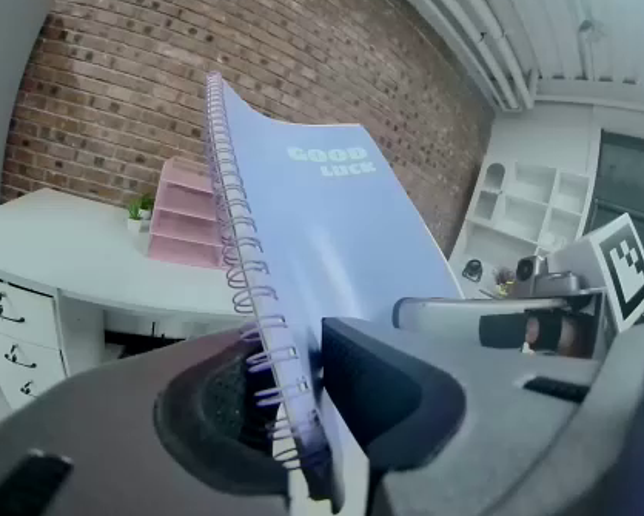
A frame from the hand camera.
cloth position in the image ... No cloth in this image
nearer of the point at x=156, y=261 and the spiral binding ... spiral binding
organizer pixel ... x=185, y=216
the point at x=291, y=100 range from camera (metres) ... 0.933
